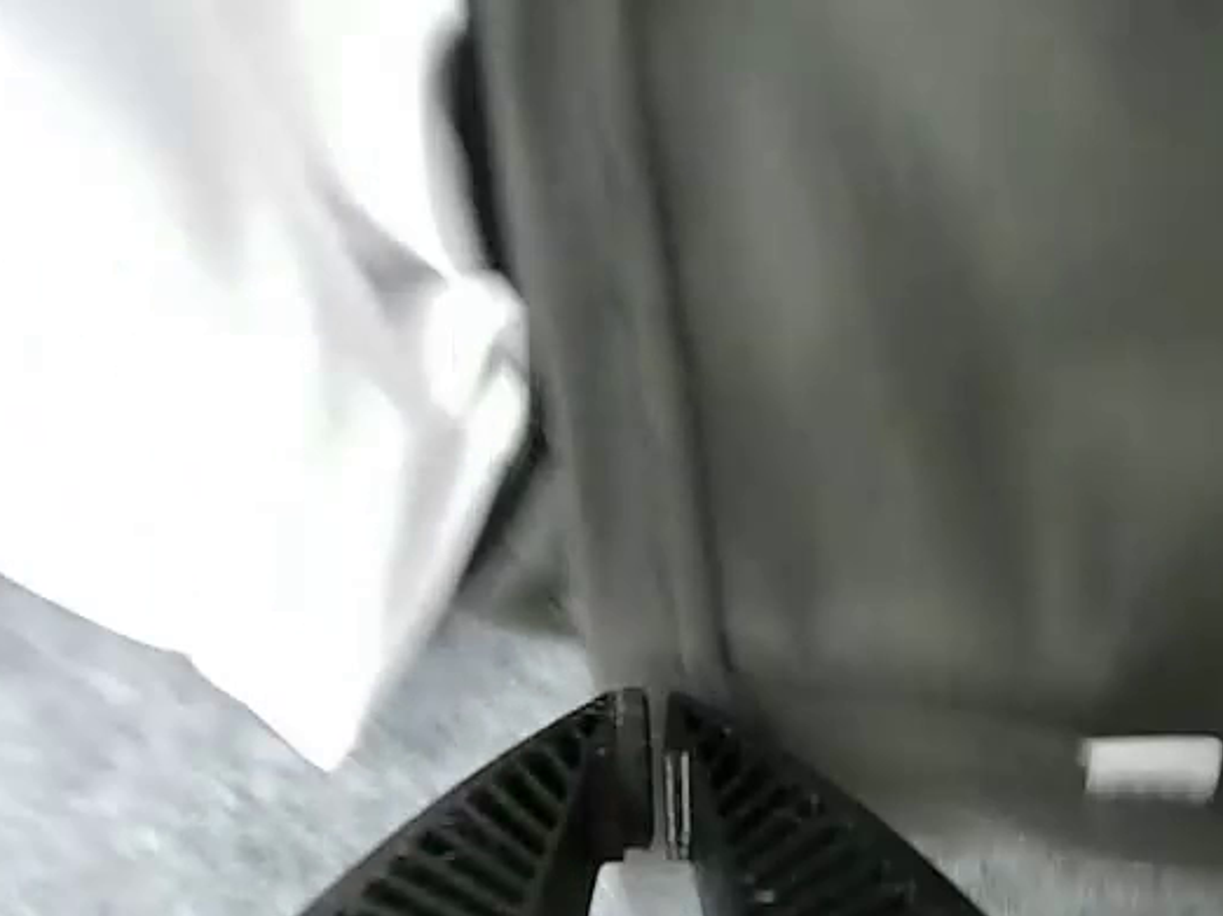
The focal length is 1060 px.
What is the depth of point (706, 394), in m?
0.135
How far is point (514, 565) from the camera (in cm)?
14.4
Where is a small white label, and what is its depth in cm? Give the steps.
Location: (1149, 764)
Opposite edges: (1083, 770), (1219, 770)
Span in pixels = 1219 - 1083 = 136 px
Actual span ≈ 1.7 cm
Depth = focal length · actual span / span in pixels = 1060 · 1.7 / 136 = 13.2 cm
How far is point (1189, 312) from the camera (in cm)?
12.8
